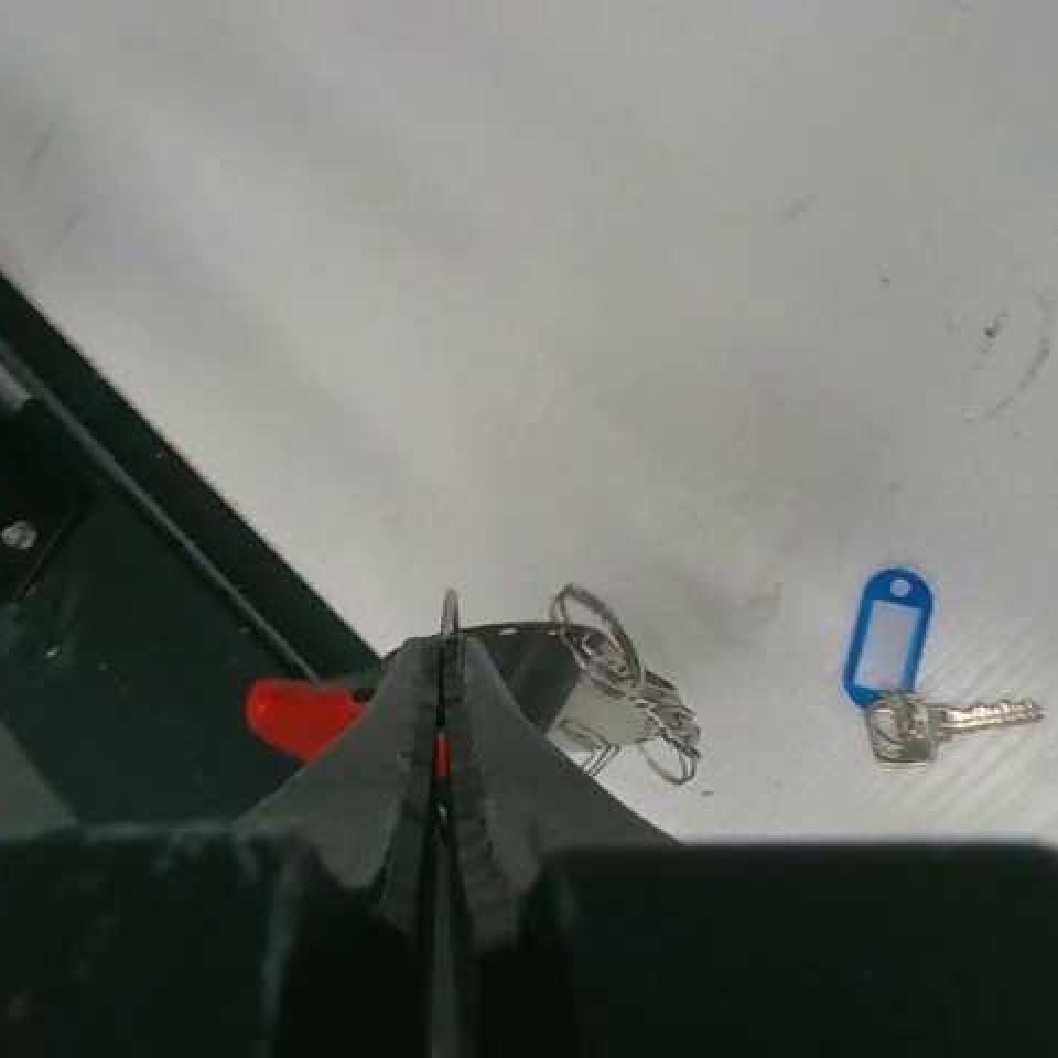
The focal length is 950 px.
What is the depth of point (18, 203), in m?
0.464
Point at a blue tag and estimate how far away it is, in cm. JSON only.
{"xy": [893, 605], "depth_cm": 31.8}
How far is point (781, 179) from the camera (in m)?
0.336
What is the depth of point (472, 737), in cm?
9.9
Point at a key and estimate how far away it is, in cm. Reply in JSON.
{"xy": [913, 726], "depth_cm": 31.4}
